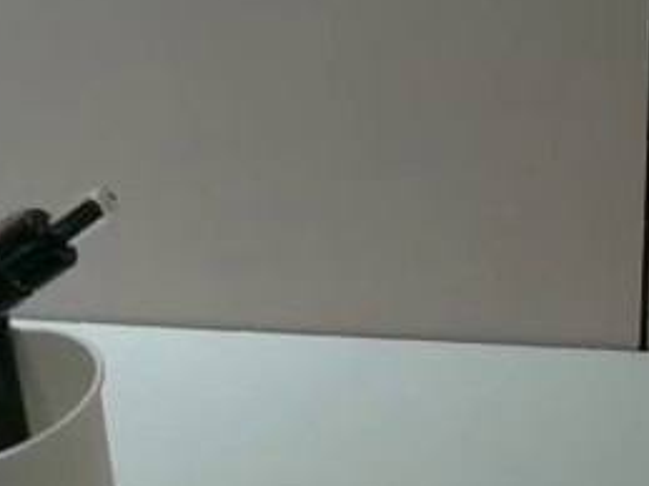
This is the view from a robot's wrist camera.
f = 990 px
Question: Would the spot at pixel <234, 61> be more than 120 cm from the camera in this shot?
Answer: No.

